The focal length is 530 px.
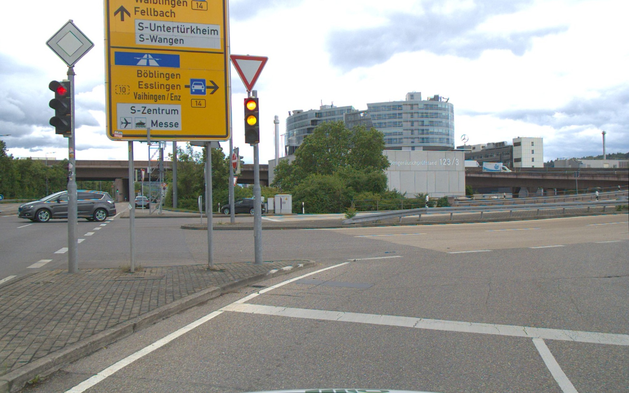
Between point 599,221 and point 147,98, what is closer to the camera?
point 147,98

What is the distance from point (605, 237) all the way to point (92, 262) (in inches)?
632

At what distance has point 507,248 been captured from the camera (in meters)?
15.3

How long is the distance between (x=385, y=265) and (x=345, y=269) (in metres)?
1.16

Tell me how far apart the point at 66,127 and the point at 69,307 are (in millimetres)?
4053

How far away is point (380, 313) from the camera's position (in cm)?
678

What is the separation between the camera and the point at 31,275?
10.2 m

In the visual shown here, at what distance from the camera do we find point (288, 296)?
25.5 feet

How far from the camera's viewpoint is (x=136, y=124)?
9765 millimetres

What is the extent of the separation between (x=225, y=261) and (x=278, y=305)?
5586mm

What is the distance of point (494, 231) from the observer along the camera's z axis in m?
21.3

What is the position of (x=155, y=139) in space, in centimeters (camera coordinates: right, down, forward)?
(-305, -95, 984)

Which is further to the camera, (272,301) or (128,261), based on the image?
(128,261)

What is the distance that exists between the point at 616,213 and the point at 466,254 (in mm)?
22235

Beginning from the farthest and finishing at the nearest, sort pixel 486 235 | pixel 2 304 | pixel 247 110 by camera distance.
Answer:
pixel 486 235
pixel 247 110
pixel 2 304

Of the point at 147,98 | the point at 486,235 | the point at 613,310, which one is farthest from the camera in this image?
the point at 486,235

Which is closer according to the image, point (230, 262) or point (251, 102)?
point (251, 102)

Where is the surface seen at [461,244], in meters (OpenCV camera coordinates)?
(4.32, 1.49, 16.14)

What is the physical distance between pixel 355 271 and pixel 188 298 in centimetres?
440

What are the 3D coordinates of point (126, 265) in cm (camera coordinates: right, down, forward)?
(-429, 153, 1179)

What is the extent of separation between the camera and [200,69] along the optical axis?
1012cm

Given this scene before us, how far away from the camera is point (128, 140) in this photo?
978 centimetres

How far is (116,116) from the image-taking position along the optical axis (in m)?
9.66
